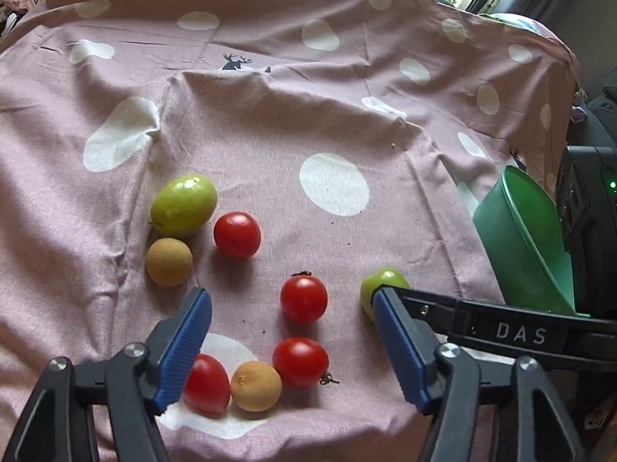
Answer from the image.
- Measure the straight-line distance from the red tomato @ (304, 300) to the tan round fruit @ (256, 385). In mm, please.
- 55 mm
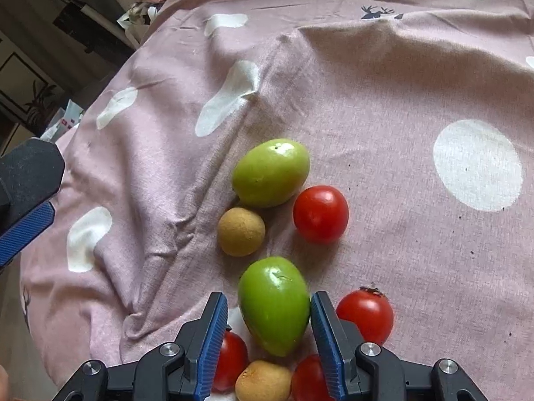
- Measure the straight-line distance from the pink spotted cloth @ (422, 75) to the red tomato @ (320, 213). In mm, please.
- 137 mm
